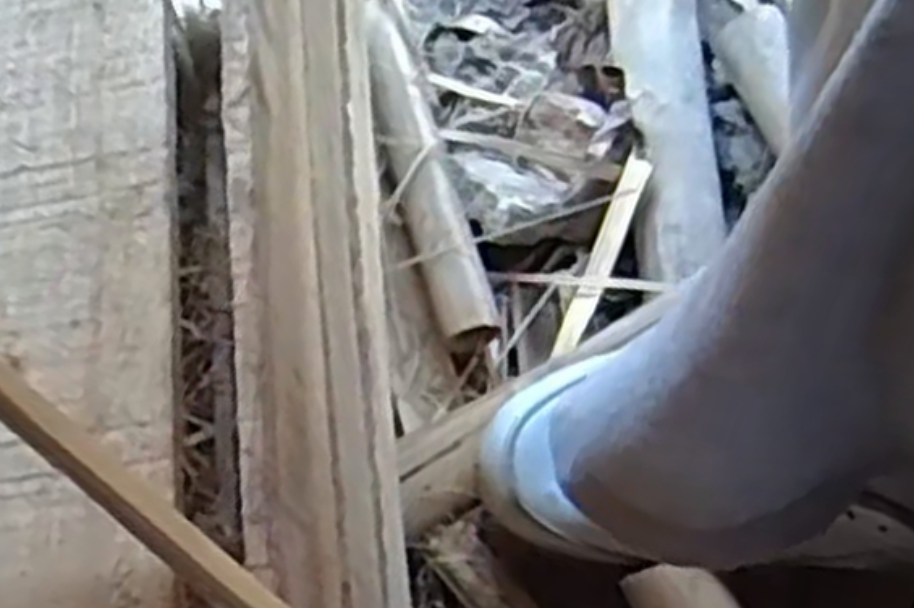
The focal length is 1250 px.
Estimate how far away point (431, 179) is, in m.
0.735
